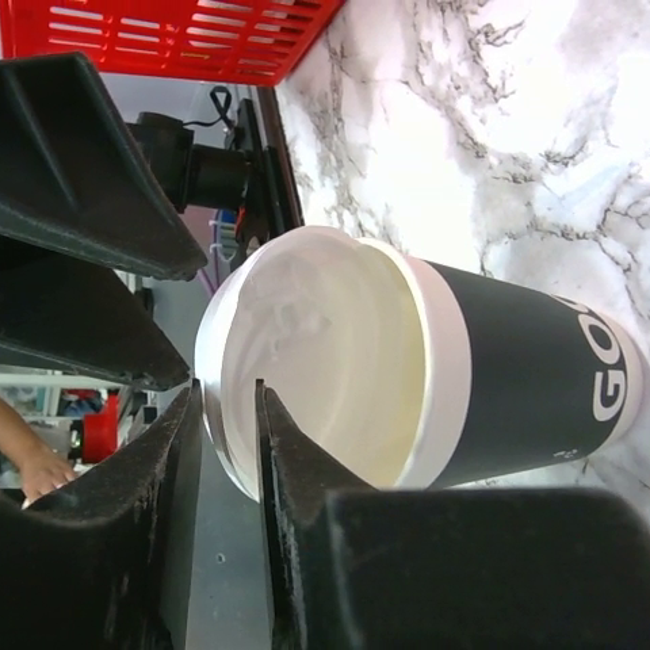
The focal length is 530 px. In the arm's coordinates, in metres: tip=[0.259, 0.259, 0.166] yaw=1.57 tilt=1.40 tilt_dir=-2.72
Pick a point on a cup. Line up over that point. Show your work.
Cup: at (435, 375)
Spot straight below the gripper: (391, 404)
Error right in the picture ≈ 0.028 m
Error up in the picture ≈ 0.005 m
Picture right, in the arm's axes = (cos(yaw), sin(yaw)) = (cos(1.57), sin(1.57)) = (0.001, 1.000)
Picture up, in the arm's axes = (-sin(yaw), cos(yaw)) = (-1.000, 0.001)
Move = error right × picture right + error up × picture up = 0.028 × (0.001, 1.000) + 0.005 × (-1.000, 0.001) = (-0.005, 0.028) m
Goal = tip + move = (0.259, 0.259) + (-0.005, 0.028) = (0.254, 0.287) m
Distance to move = √((-0.005)² + 0.028²) = 0.028 m
Lined up to begin with (within 0.02 m)? 0.028 ≥ 0.02, so no
